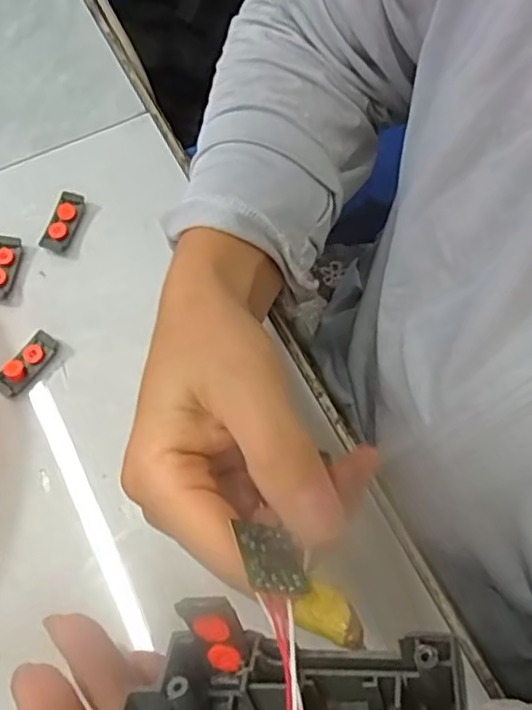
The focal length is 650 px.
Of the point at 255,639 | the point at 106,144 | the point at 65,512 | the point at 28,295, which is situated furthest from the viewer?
the point at 106,144

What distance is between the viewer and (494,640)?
37.2 centimetres

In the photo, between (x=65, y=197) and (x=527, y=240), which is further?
(x=65, y=197)

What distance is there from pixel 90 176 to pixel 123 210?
1.20 inches

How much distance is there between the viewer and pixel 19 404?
308 millimetres

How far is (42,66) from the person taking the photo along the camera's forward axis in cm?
38.8

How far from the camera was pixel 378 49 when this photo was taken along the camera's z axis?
28.9 cm

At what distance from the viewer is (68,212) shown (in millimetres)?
342

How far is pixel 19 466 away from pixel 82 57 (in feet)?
0.82

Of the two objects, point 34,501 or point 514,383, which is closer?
point 514,383

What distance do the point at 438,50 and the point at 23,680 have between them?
0.801 feet

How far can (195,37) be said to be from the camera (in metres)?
0.81

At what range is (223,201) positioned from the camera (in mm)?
266

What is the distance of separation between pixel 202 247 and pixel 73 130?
17.0 cm

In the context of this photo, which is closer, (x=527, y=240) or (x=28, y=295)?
(x=527, y=240)

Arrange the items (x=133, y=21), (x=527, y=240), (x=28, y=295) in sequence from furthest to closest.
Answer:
(x=133, y=21) → (x=28, y=295) → (x=527, y=240)

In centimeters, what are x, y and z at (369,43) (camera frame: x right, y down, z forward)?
(4.7, -14.2, 29.1)

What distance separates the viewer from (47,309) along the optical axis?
324 mm

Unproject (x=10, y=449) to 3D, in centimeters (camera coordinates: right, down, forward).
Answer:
(-11.8, 4.3, 30.1)

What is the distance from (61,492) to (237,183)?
0.16m

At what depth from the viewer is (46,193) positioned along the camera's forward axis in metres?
0.35

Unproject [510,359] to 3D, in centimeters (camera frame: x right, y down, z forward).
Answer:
(7.9, 0.1, 21.0)

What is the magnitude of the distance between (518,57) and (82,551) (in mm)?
255
